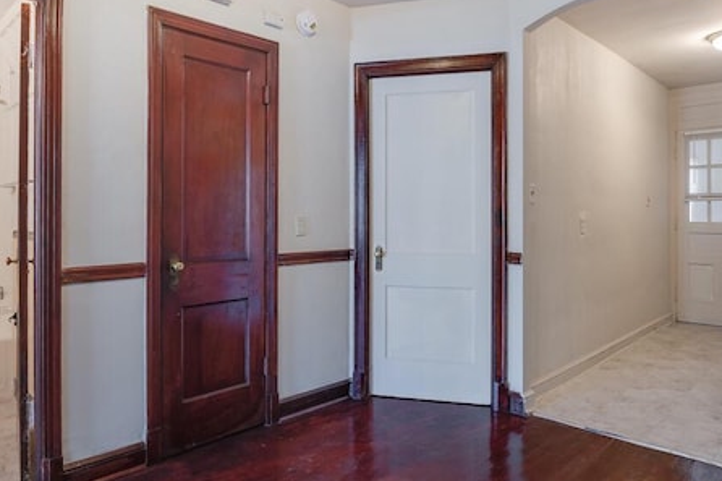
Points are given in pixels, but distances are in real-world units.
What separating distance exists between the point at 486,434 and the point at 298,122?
78.4 inches

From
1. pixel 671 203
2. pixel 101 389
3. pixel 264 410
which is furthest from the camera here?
pixel 671 203

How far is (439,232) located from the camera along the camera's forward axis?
11.7 feet

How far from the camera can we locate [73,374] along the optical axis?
2.36 m

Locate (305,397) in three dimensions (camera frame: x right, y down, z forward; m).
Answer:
(-0.33, 0.92, 3.39)

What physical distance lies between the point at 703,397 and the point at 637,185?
2.15 metres

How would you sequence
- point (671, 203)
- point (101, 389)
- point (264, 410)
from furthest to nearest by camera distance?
point (671, 203) → point (264, 410) → point (101, 389)

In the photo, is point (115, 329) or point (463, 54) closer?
point (115, 329)

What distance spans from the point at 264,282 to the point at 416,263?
3.31ft

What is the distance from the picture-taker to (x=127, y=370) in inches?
99.8

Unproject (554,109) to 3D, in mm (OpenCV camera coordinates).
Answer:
(1258, -862, 3776)

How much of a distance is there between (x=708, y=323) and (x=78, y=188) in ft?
20.2

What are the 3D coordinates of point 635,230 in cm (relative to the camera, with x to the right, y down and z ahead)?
(244, -10, 529)

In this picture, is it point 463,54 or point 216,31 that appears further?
point 463,54

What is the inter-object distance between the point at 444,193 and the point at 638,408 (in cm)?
170

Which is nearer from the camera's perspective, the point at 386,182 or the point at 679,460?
the point at 679,460

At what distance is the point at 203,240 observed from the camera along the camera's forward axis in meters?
2.81

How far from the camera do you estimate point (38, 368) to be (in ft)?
7.37

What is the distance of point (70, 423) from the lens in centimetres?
236

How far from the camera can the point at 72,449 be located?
2.37m

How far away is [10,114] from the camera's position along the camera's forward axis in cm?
355

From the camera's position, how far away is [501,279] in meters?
3.44

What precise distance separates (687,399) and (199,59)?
3534 mm
